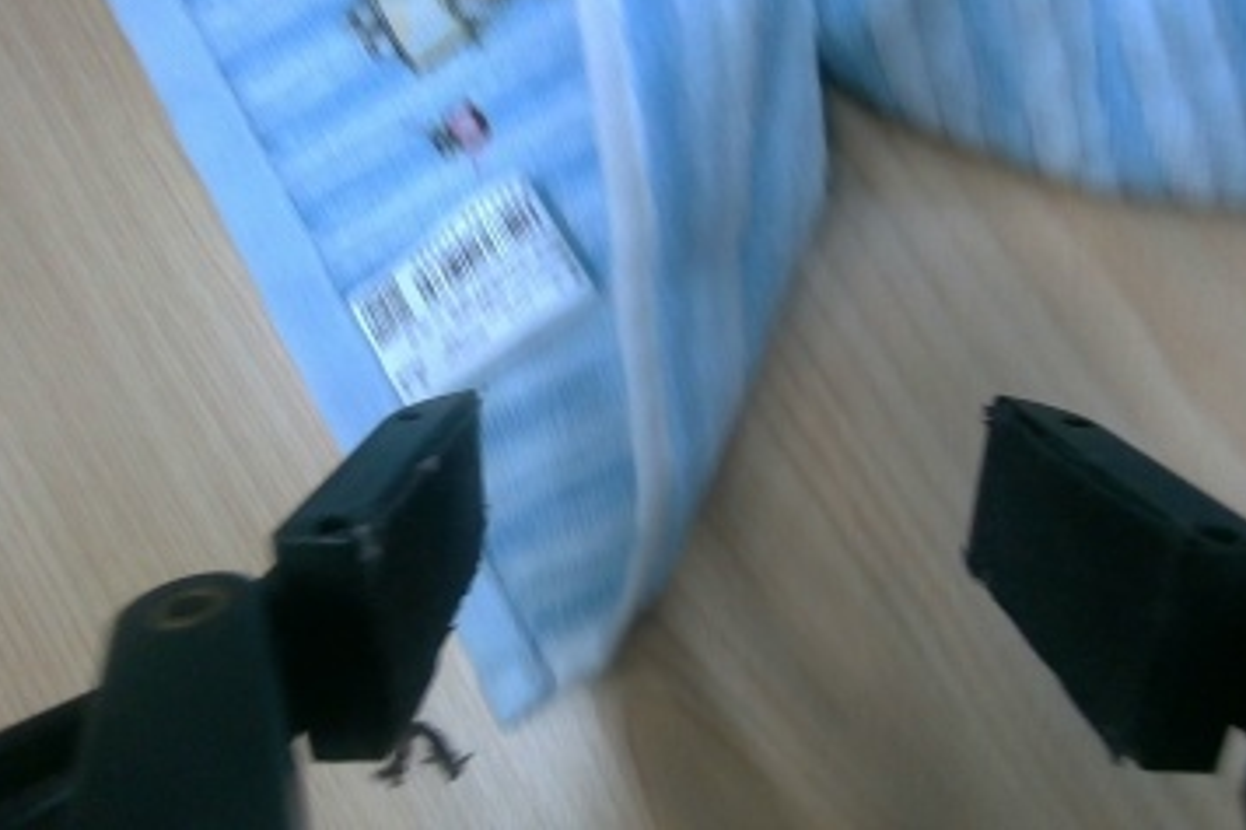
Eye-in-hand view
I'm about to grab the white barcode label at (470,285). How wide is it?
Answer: Roughly 0.027m.
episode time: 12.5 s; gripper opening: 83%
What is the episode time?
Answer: 12.5 s
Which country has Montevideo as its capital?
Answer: Uruguay
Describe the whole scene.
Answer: A blue and white striped cloth lies partly folded on a light wood-grain surface, with a white tag of printed bars and text on it. Two dark gripper jaws reach in from the left and right edges. The image is somewhat blurry.
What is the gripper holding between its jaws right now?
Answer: Nothing; the jaws are open.
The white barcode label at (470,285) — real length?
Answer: Roughly 0.041m.
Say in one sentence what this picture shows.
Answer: A robot gripper's open black jaws are seen over a light wooden surface with blue striped fabric on it.
